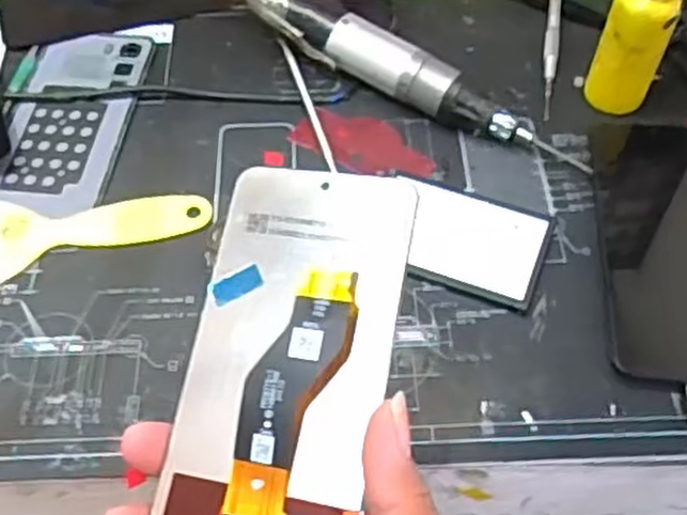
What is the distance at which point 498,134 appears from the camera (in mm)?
451

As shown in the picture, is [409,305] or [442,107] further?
[442,107]

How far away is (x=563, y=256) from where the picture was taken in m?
0.42

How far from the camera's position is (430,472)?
36.5cm

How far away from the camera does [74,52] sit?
1.659 ft

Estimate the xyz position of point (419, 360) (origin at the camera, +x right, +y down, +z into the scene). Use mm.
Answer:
(38, 51, 387)

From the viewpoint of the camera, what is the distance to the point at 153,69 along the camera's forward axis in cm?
49.8

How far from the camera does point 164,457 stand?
27.5cm

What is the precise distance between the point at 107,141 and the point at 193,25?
0.11 metres

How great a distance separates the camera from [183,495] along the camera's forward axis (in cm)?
26.9

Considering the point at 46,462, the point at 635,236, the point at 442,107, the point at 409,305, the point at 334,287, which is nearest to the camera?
the point at 334,287

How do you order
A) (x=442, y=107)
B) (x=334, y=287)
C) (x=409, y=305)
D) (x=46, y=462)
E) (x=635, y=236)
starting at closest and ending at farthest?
(x=334, y=287), (x=46, y=462), (x=409, y=305), (x=442, y=107), (x=635, y=236)

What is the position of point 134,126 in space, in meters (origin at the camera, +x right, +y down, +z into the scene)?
(-0.127, -0.079, 0.471)

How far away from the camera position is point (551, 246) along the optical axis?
421mm

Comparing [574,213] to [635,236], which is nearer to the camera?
[574,213]

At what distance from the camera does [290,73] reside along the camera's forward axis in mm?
493

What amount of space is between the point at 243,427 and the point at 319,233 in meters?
0.08

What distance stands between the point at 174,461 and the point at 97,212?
8.09 inches

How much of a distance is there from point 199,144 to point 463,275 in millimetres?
178

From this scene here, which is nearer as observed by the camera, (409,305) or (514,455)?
(514,455)

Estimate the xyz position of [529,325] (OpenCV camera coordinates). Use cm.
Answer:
(9.4, 3.4, 39.7)

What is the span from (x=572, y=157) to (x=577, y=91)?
0.194 ft

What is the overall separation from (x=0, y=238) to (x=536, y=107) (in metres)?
0.32
